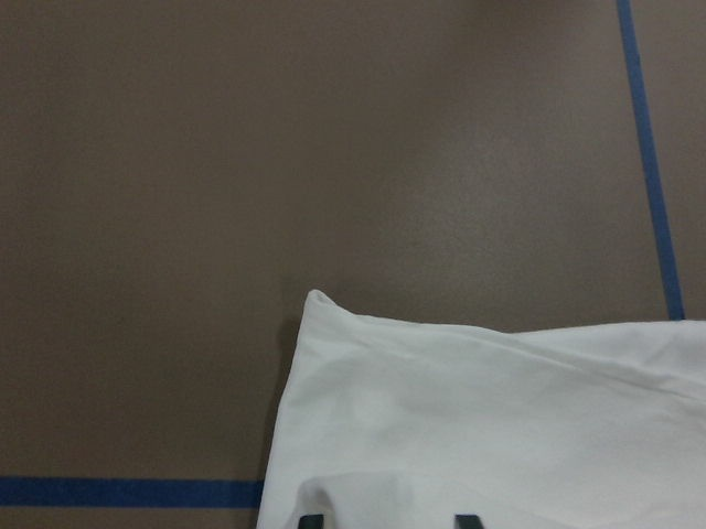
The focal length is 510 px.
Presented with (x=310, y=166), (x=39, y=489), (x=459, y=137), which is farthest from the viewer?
(x=459, y=137)

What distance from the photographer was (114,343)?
0.665ft

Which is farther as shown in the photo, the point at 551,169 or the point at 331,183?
the point at 551,169

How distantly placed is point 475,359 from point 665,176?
0.166 m

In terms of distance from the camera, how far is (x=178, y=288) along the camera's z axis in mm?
214

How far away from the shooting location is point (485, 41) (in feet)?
0.951

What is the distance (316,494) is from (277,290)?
3.27 inches

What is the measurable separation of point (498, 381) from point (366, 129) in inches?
5.32

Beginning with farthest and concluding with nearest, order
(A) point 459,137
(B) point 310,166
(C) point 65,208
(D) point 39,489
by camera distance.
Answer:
(A) point 459,137
(B) point 310,166
(C) point 65,208
(D) point 39,489

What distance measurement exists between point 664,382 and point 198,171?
0.769ft

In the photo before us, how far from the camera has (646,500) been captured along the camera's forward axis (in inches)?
8.63

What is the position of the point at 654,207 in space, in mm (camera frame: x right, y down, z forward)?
(163, -33, 278)

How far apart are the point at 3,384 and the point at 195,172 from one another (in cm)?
11.3

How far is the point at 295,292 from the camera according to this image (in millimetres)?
224

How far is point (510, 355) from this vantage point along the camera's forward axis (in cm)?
22.3

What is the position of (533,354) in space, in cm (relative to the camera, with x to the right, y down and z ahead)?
(7.9, 3.8, 22.5)

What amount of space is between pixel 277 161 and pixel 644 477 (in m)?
0.216

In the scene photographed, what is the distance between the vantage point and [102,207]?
0.715 feet

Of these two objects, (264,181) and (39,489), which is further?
(264,181)

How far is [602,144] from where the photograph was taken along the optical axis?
0.932 feet

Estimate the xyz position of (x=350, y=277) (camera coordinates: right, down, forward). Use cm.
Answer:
(-0.1, 0.4, 23.1)

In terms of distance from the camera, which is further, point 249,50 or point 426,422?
point 249,50

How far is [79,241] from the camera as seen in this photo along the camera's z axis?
212mm
